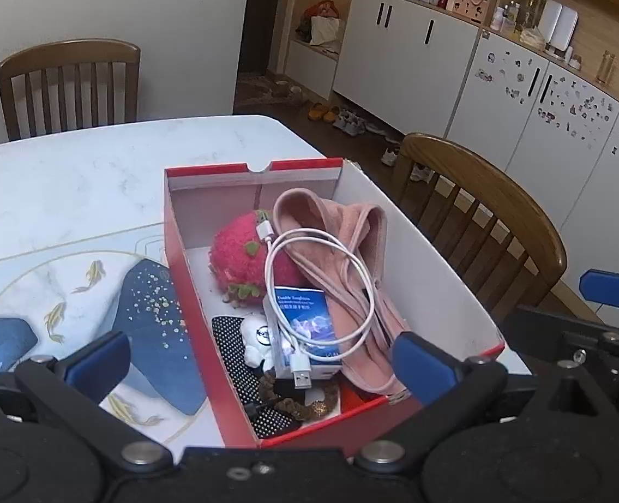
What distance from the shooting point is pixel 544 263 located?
2.025ft

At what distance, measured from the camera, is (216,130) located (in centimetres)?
66.9

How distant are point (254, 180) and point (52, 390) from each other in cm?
35.9

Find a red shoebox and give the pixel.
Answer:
[185,267]

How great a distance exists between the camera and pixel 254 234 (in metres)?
0.37

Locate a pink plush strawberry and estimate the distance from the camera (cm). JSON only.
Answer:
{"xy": [237, 260], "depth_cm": 36.0}

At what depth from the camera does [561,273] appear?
58.2 centimetres

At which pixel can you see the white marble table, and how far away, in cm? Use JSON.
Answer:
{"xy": [28, 195], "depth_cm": 44.1}

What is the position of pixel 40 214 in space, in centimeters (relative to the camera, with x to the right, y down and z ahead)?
(-33.1, -4.6, 42.3)

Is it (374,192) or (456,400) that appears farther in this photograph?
(374,192)

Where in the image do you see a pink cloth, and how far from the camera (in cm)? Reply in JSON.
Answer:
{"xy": [360, 240], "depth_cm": 39.0}

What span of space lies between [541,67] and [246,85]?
210.8 cm

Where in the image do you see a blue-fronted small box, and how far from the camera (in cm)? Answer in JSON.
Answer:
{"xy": [306, 321], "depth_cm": 32.5}

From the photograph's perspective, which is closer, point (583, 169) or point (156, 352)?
point (156, 352)

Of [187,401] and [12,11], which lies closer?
[187,401]

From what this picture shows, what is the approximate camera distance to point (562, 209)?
163.1 cm

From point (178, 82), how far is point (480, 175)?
103.5cm

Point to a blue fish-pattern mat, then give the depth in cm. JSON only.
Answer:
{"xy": [1, 305], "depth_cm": 31.5}

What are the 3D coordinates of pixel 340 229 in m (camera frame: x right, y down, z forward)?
(0.030, -0.021, 0.394)

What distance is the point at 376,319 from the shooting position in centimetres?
34.7

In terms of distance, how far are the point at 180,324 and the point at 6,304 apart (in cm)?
18.3

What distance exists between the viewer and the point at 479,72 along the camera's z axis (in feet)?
5.81

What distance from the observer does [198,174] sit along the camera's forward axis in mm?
382
